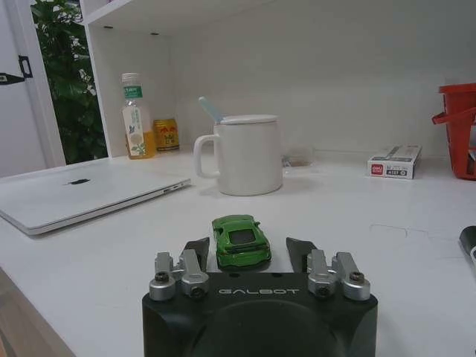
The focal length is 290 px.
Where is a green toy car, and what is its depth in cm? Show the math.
Position in the image: (242, 243)
Endpoints: (216, 245), (265, 238)
Apparent size = √((265 − 216)² + (245 − 238)²) = 49 px
Physical size ≈ 3.5 cm
Distance from the camera = focal length × physical size ÷ apparent size = 290 × 3.5 ÷ 49 = 20.7 cm
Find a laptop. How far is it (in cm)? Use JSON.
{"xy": [43, 201], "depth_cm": 36.4}
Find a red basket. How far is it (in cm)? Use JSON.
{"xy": [458, 114], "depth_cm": 33.1}
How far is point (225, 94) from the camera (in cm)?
77.0
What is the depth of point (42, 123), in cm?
179.8
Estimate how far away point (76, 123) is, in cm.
228.3
